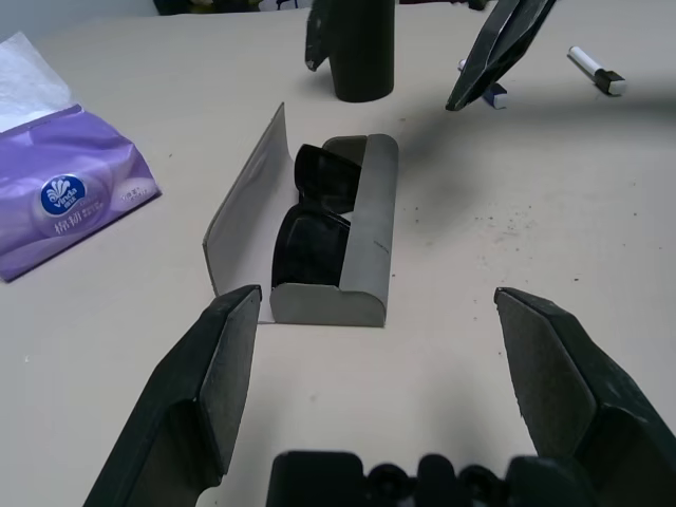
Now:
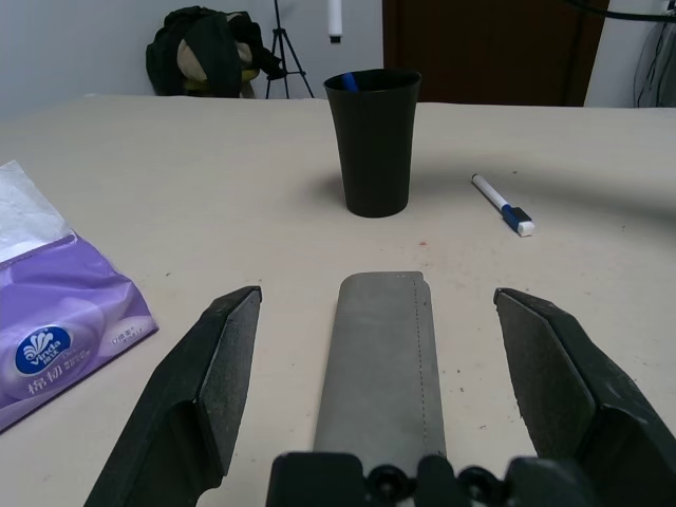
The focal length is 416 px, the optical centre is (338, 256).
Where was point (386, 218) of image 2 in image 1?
[369, 101]
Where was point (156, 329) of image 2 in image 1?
[159, 193]
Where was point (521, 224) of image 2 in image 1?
[493, 96]
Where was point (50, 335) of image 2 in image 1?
[67, 182]
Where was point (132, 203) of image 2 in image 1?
[138, 105]
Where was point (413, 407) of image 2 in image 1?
[363, 217]
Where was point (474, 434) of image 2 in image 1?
[420, 247]
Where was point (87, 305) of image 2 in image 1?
[96, 162]
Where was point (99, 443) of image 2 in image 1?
[115, 268]
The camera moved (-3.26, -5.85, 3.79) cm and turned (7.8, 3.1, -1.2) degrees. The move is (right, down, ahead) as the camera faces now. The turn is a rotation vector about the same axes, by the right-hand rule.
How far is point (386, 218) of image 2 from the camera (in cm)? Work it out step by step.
Match in image 1: (369, 101)
Lens distortion: small
Without the rotation = (369, 101) rotated by (-7.8, -3.1, 1.2) degrees = (348, 163)
Disparity in y = 163 - 218 = -55 px
Pixels from centre = 163 - 256 = -93 px
Depth = (focal length * move down - pixels from centre * move ahead) / disparity = (416 * (-5.85) - (-93) * 3.79) / (-55) = (-2433.6 - (-352.47)) / (-55) = -2081.13 / (-55) = 37.8 cm
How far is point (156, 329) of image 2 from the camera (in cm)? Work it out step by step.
Match in image 1: (159, 193)
Lens distortion: small
Without the rotation = (159, 193) rotated by (-7.8, -3.1, 1.2) degrees = (135, 245)
Disparity in y = 245 - 329 = -84 px
Pixels from centre = 245 - 256 = -11 px
Depth = (focal length * move down - pixels from centre * move ahead) / disparity = (416 * (-5.85) - (-11) * 3.79) / (-84) = (-2433.6 - (-41.69)) / (-84) = -2391.91 / (-84) = 28.5 cm
